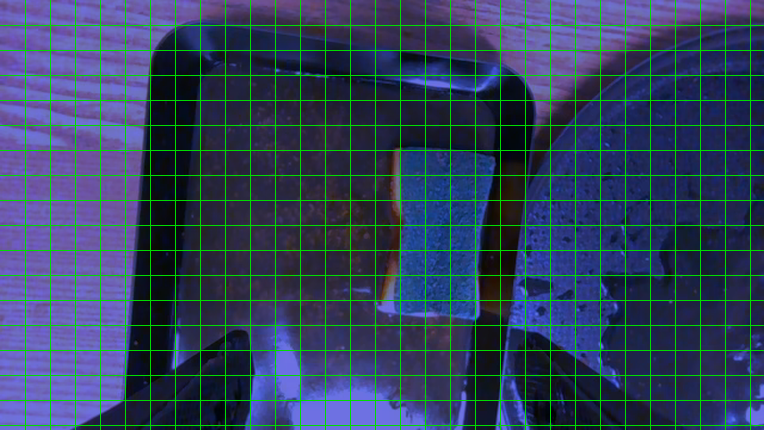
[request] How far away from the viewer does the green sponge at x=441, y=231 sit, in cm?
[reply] Close to 20 centimetres.
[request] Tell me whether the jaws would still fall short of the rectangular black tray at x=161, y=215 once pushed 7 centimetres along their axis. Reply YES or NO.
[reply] YES.
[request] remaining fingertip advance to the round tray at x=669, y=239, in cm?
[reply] Close to 14 centimetres.
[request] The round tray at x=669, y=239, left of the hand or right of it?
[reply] right
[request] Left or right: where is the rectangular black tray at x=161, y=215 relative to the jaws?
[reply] Left, that's it.
